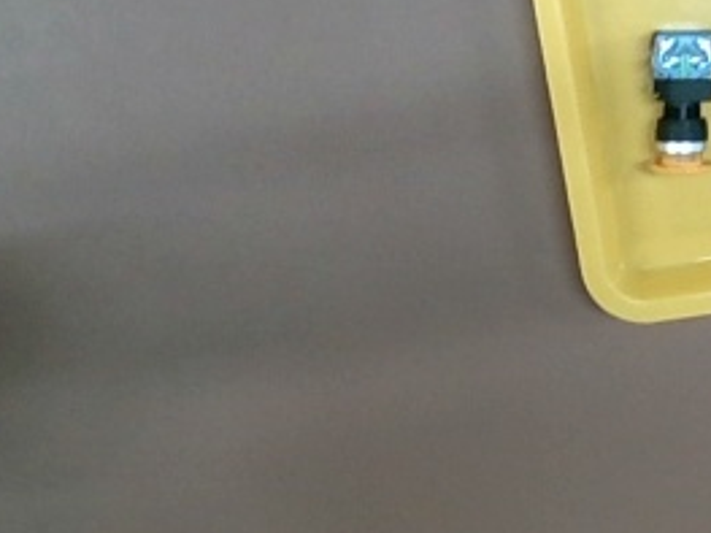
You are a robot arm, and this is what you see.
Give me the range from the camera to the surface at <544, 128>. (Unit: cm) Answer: 60.9 cm
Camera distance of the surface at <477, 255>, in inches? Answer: 25.3 in
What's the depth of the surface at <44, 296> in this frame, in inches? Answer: 28.3 in
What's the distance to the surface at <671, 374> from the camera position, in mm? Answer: 636 mm
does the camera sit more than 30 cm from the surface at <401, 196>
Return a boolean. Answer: true
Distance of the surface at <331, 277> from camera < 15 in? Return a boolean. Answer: false
